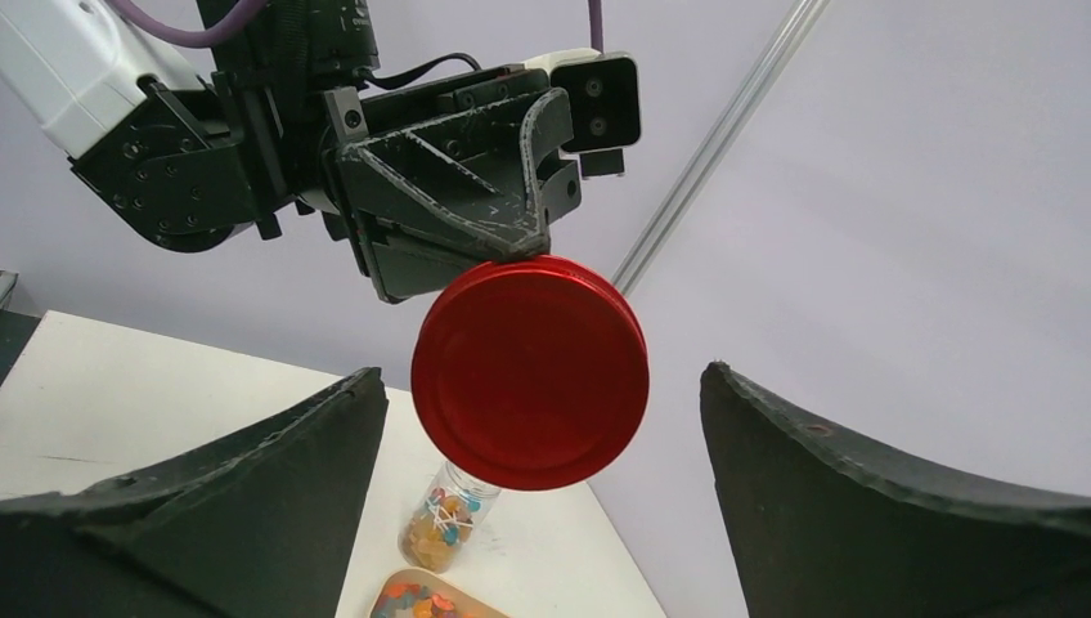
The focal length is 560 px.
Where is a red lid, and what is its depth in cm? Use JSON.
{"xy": [531, 353], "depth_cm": 14.4}
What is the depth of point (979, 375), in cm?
52.2
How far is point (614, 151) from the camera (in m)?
0.282
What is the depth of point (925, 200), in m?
0.604
